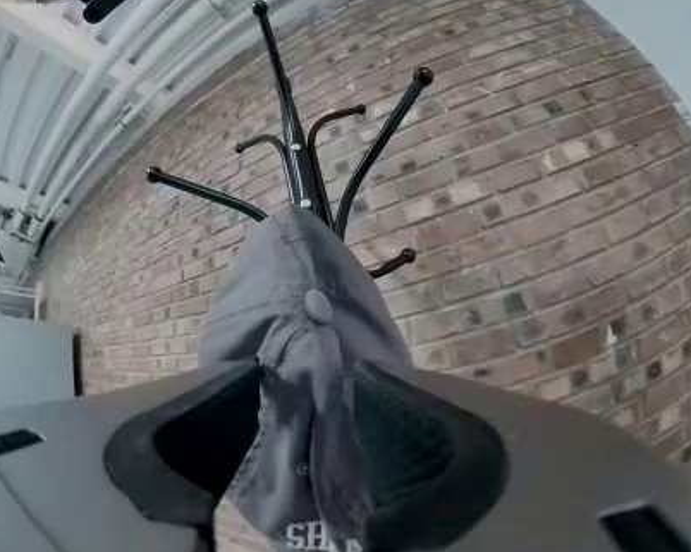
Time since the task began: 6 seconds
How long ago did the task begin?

6 seconds ago

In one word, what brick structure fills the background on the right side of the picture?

Wall

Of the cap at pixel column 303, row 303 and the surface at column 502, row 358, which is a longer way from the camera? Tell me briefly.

It would be the surface at column 502, row 358.

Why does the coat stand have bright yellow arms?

The coat stand's arms are actually black, not yellow.

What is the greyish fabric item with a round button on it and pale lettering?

It is a cap.

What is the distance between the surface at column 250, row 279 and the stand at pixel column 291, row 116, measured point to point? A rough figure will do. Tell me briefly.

Straight line: 12 inches.

